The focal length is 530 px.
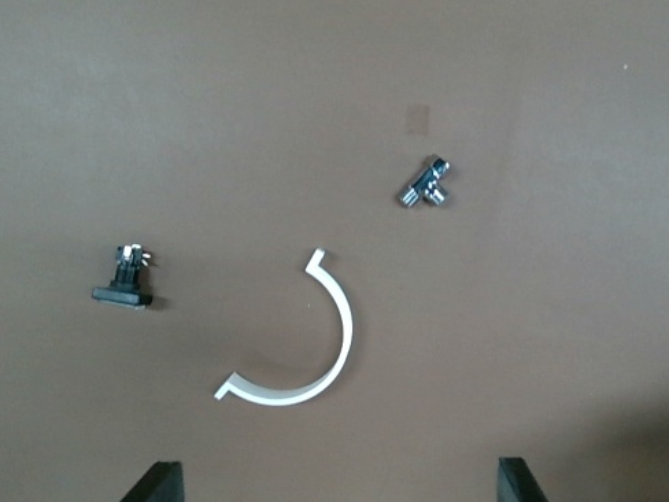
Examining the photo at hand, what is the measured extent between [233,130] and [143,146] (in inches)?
3.86

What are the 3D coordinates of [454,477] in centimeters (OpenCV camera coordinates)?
(13.4, 25.3, 57.3)

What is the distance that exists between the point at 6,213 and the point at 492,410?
570 mm

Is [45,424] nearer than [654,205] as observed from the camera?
No

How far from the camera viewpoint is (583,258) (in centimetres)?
53.8

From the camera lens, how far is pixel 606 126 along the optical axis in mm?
524

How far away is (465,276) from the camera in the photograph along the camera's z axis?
553mm

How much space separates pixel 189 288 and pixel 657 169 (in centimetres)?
50.7

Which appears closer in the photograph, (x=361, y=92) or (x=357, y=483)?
(x=361, y=92)

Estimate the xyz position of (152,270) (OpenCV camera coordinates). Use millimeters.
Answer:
(-195, 22, 590)

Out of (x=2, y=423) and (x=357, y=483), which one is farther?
(x=2, y=423)

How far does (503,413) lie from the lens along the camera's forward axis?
0.561m

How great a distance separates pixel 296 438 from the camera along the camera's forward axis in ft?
1.932

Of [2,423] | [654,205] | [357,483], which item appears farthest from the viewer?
[2,423]

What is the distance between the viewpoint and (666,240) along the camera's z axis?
0.527 metres

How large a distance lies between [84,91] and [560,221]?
0.515m

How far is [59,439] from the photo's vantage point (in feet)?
2.033

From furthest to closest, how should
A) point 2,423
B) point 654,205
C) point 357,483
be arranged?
point 2,423, point 357,483, point 654,205

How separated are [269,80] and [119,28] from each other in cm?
16.3

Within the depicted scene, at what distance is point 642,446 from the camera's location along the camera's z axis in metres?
0.547

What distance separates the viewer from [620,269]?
534 millimetres

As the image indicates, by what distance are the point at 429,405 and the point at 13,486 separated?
0.490 metres

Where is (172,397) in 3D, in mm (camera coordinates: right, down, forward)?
(-180, 163, 600)
